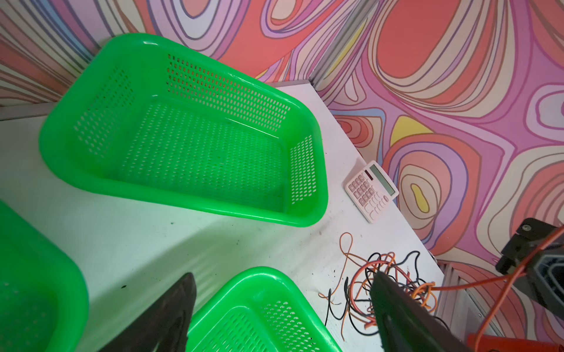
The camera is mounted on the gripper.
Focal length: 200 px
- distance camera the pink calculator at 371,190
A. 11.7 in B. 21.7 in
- B. 21.7 in
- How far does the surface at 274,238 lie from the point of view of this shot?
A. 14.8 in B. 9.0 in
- A. 14.8 in
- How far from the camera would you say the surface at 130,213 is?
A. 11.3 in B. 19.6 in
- A. 11.3 in
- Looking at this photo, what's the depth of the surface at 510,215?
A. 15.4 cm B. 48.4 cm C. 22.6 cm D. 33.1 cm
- B. 48.4 cm
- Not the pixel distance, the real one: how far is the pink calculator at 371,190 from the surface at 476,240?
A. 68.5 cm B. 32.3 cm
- B. 32.3 cm
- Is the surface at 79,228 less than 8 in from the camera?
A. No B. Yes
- A. No
